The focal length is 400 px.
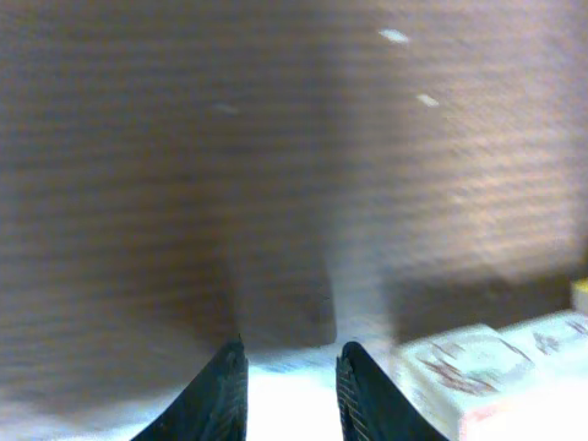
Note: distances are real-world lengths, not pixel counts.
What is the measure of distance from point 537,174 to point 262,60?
0.272ft

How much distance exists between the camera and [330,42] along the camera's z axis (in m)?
0.09

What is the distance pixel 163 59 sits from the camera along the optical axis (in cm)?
8.5

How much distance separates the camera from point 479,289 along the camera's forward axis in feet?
0.37

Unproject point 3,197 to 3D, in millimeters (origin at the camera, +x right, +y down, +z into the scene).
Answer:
(-60, -5, 81)

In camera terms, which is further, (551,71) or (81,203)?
(551,71)

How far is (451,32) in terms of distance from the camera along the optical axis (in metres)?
0.10

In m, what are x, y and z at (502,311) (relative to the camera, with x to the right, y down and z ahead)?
(0.062, 0.027, 0.117)

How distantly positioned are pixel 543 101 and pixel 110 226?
4.60 inches

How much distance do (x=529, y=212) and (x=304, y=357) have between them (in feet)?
0.25

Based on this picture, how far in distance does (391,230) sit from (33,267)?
0.276 ft

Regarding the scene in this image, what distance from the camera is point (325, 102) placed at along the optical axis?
0.311 ft

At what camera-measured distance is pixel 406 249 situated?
106 millimetres

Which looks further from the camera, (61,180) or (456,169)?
(456,169)

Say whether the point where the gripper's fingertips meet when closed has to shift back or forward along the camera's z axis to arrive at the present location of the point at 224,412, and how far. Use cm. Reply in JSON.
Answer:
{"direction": "back", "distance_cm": 2.3}

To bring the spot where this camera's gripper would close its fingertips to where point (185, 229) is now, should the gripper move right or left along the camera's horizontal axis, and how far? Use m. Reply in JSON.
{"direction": "left", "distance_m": 0.024}

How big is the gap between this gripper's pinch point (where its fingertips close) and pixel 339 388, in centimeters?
1.6

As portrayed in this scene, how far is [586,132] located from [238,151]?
0.10 m

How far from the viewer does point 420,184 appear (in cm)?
10.4

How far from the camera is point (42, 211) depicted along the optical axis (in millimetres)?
84

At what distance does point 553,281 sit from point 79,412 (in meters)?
0.14

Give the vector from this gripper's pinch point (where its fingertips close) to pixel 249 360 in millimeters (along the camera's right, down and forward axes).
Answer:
(-10, 1, 5)

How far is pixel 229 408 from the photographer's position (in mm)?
76

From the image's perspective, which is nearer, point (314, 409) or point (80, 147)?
point (80, 147)

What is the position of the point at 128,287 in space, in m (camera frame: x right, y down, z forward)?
(-0.038, 0.015, 0.090)
